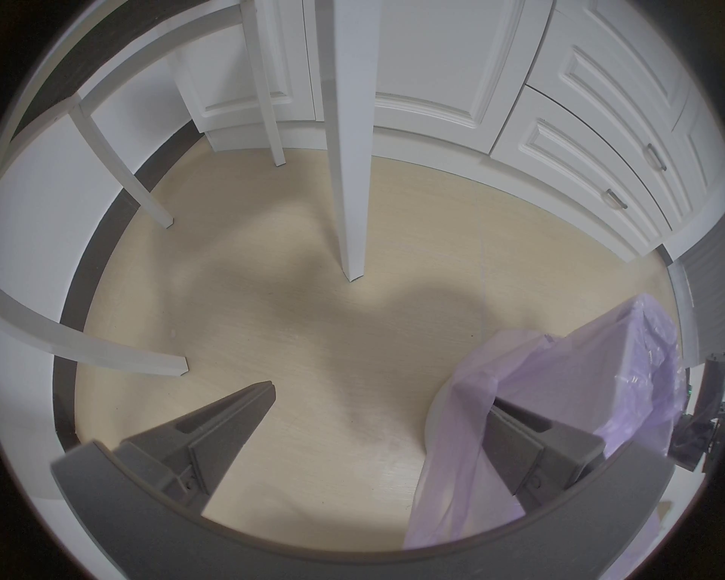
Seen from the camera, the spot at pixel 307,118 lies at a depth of 0.354 metres.
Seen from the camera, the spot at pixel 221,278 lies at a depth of 0.306 metres.
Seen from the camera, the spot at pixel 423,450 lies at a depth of 0.219 metres.
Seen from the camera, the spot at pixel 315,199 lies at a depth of 0.376 metres.
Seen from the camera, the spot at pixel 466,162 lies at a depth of 0.381 metres.
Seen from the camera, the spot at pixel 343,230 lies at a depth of 0.201 metres.
